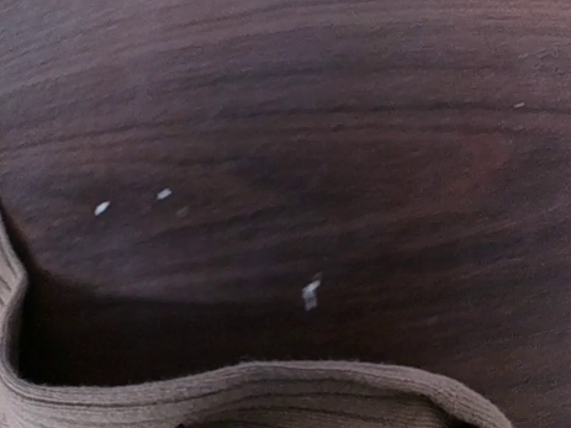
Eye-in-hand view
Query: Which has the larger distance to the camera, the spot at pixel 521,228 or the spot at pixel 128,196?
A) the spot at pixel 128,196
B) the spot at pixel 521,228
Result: A
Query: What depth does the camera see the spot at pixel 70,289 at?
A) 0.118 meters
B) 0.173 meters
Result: A
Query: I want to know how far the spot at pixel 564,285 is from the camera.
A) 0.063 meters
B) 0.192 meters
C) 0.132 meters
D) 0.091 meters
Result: D
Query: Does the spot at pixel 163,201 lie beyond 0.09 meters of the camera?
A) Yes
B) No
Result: A
